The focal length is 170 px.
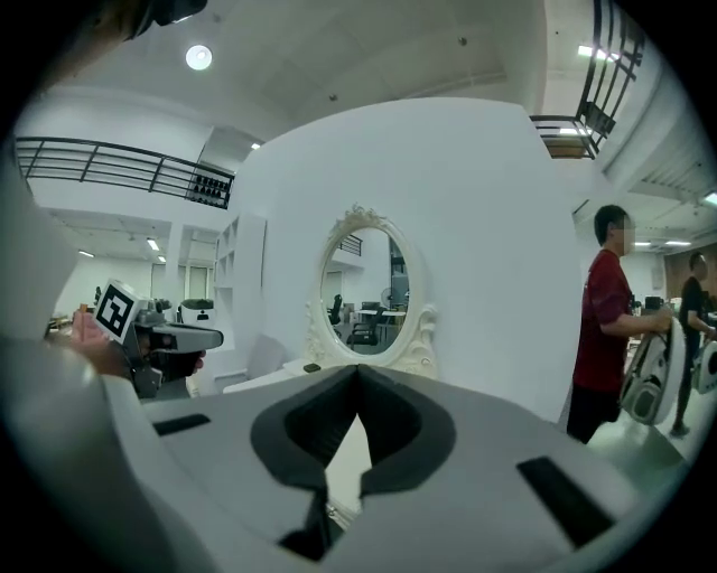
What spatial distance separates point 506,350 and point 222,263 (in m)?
2.260

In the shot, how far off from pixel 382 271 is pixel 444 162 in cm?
50.9

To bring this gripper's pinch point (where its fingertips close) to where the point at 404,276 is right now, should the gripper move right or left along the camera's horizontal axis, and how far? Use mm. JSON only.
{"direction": "right", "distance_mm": 185}

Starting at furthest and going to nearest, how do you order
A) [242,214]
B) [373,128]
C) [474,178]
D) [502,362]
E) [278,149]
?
1. [278,149]
2. [242,214]
3. [373,128]
4. [474,178]
5. [502,362]

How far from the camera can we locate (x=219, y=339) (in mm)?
212

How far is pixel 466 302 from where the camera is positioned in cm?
49.6

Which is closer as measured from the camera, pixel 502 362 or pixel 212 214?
pixel 502 362

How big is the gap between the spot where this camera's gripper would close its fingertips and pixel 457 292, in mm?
529

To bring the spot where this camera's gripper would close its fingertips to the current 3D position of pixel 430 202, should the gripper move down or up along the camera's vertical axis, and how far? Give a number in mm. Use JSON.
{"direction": "up", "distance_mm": 364}

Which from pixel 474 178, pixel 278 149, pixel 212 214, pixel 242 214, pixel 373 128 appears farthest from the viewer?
pixel 212 214

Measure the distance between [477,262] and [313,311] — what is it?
2.433 ft

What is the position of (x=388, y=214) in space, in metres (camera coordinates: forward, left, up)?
(0.667, -0.126, 0.294)

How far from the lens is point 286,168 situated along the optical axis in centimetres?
126.3

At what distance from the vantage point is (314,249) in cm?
92.6

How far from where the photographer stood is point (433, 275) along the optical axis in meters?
0.561

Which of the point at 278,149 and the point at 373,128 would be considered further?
the point at 278,149

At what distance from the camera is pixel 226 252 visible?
1.395 meters

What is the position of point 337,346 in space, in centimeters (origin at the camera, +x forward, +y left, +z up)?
(76.3, 9.4, -28.9)

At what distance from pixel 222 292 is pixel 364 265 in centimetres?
174.1

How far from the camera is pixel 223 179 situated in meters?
2.681

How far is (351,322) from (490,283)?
0.574m

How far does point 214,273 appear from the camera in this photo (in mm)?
1666

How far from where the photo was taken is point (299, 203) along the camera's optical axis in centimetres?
105.9

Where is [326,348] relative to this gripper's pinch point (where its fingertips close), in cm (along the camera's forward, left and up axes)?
(67.2, 14.4, -25.5)

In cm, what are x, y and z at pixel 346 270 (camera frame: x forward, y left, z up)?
(79.1, 5.3, 6.9)

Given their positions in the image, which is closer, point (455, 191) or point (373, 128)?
point (455, 191)

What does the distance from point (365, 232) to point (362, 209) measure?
98 mm
